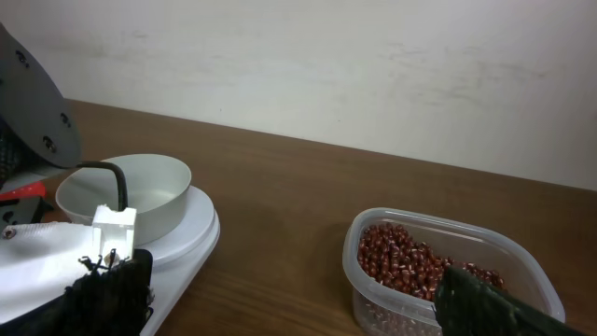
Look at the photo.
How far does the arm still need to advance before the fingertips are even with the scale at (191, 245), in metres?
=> ~0.170 m.
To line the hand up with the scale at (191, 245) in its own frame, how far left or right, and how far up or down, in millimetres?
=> 105 mm to the left; 125 mm down.
